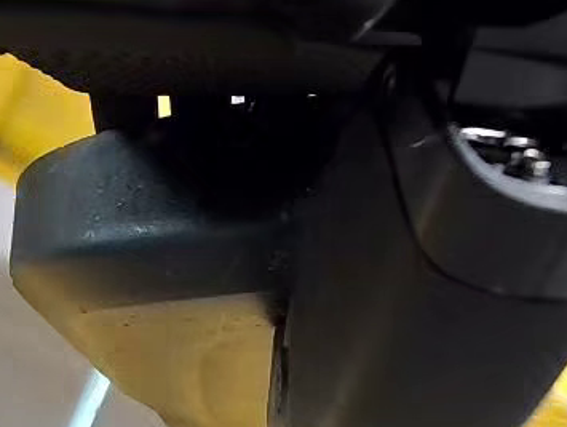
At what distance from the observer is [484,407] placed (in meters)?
0.068

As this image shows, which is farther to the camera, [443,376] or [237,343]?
[237,343]

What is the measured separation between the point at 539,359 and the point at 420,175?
0.092 feet

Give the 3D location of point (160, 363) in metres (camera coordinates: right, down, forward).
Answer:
(-0.027, 0.033, 0.105)

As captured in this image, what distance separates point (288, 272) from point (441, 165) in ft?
0.121

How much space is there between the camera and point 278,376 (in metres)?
0.100

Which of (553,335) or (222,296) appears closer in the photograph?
(553,335)

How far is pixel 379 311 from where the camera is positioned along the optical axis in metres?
0.062

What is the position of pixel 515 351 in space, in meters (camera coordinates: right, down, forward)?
(0.027, 0.016, 0.061)

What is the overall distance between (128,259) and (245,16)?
0.049m

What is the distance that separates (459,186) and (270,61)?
27 millimetres

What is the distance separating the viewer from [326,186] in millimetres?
69

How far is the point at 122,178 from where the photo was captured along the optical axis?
0.283 ft

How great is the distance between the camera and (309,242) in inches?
2.89

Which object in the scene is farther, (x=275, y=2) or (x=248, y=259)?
(x=248, y=259)

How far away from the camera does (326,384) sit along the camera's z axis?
76 mm

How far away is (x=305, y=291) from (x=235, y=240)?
0.046 feet

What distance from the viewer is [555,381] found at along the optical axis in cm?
6.6

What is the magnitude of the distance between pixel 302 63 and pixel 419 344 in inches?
1.49

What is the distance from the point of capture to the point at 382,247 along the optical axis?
0.059 m

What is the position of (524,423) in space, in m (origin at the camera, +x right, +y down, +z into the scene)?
(0.033, 0.028, 0.071)
